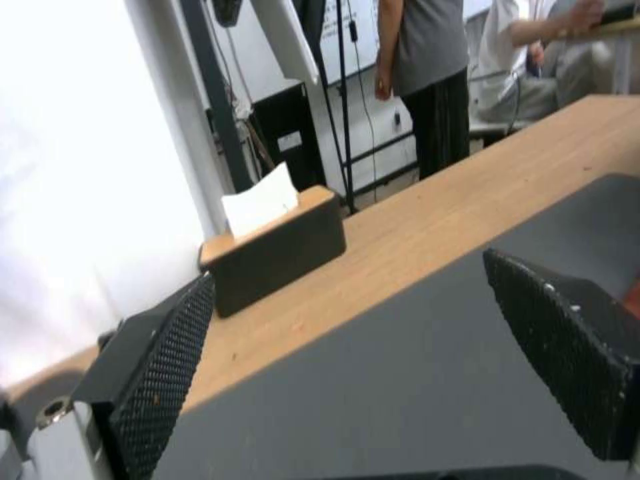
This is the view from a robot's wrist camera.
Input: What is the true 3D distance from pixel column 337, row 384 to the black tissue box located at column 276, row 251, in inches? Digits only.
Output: 8.5
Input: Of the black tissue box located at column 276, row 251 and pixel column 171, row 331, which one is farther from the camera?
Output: black tissue box located at column 276, row 251
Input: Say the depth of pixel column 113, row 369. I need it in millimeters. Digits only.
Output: 107
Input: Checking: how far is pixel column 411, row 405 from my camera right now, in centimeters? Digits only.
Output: 30.5
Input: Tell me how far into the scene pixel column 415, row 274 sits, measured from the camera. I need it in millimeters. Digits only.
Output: 457
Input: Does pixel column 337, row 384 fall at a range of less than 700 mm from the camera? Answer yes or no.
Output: yes
